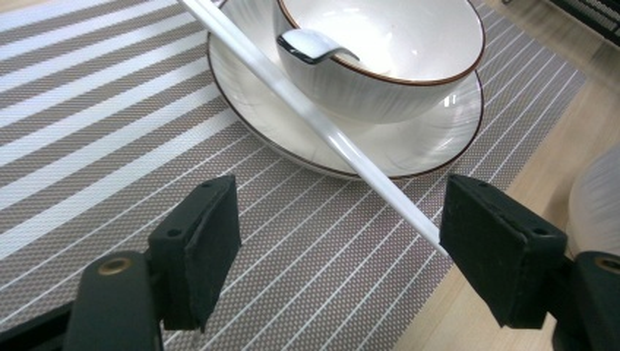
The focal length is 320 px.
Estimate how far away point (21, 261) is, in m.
0.140
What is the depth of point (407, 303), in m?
0.167
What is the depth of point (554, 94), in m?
0.283
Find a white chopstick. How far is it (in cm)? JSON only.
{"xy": [379, 180], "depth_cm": 15.3}
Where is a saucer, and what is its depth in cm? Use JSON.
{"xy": [411, 146], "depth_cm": 20.4}
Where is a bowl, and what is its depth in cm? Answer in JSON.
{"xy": [414, 40], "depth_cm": 19.9}
